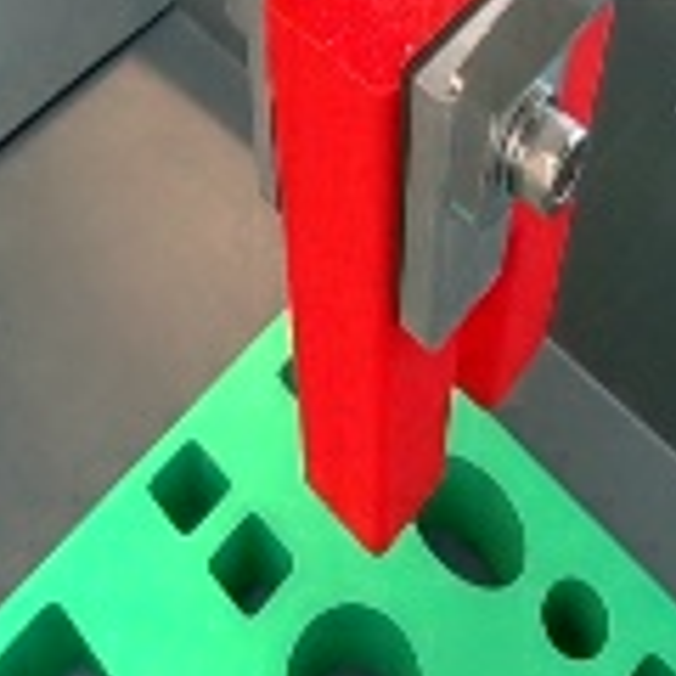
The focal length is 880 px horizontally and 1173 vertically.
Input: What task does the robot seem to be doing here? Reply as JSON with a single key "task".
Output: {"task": "working over a board with shaped holes, possibly to insert or remove a part"}
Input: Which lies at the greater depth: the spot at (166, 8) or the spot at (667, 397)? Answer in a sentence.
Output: Depth comparison of the spot at (166, 8) and the spot at (667, 397): the farther is the spot at (166, 8).
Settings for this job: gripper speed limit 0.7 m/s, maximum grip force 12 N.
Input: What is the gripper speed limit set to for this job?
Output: The gripper speed limit is 0.7 m/s.
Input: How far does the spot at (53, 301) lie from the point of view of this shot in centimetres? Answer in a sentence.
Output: The spot at (53, 301) is at a depth of 47.8 cm.
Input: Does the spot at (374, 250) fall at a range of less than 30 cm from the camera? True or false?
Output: true
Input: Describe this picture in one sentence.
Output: A close view shows red gripper-like parts with a metal plate and bolt above a green board that has round and square holes, with grey surfaces around it.
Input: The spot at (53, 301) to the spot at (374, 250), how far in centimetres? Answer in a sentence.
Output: The actual distance between the spot at (53, 301) and the spot at (374, 250) is close to 37.7 cm.
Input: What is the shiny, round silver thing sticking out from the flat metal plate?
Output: It is a bolt or screw head.
